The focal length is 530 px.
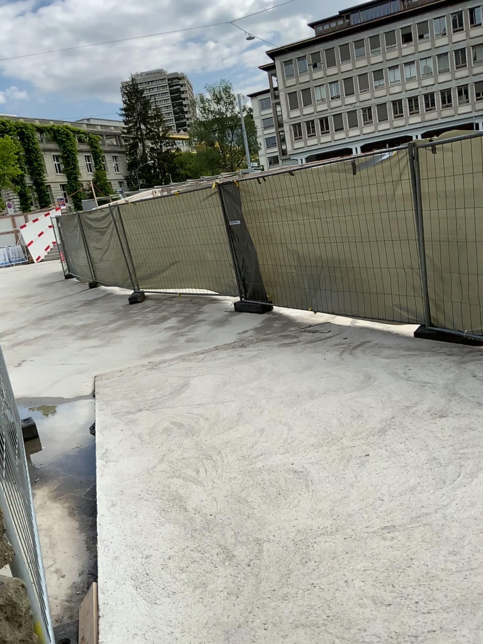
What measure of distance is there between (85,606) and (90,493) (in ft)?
4.70

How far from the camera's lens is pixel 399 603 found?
6.13 feet

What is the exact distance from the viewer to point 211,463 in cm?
329

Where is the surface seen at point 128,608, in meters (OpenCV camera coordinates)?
(-0.44, 1.11, 2.06)

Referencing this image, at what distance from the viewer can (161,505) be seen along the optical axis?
2.84 metres

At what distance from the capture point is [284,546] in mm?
2301

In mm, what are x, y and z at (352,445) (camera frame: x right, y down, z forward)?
(656, 748, 3199)

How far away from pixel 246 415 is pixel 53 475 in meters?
1.48

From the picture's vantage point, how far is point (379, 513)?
8.00 ft

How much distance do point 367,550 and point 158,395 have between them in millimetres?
3108

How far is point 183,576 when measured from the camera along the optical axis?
2201mm

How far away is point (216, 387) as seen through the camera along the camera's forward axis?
4.87 m

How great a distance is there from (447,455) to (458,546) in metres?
0.82

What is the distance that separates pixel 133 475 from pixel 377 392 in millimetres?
1877

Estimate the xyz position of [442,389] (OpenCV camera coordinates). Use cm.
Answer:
(143, 50, 383)

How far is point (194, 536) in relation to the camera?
2490mm

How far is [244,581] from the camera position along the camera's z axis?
211cm
